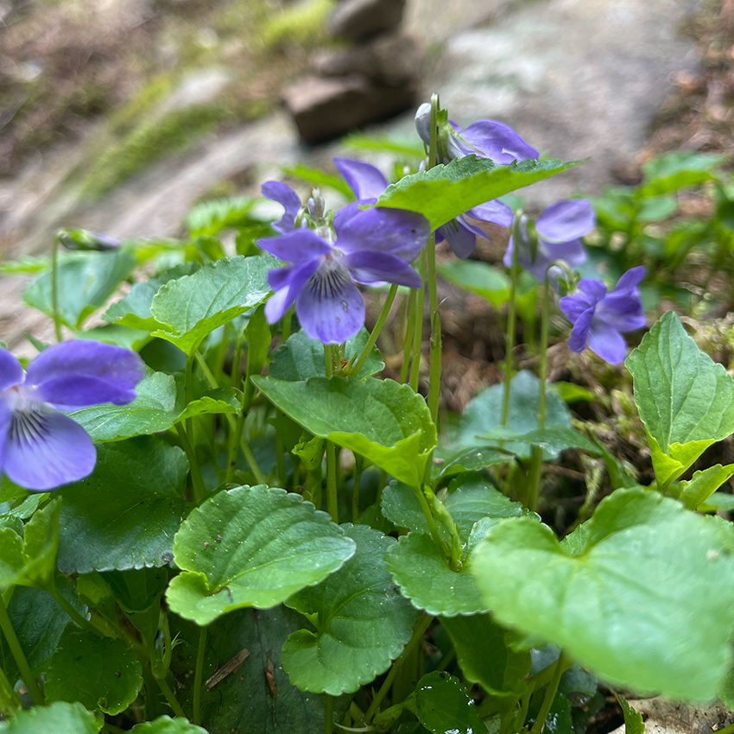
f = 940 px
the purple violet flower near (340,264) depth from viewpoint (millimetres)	128
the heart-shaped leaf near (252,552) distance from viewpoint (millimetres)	121
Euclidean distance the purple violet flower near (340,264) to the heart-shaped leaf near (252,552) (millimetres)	40
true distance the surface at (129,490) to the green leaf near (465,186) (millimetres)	63
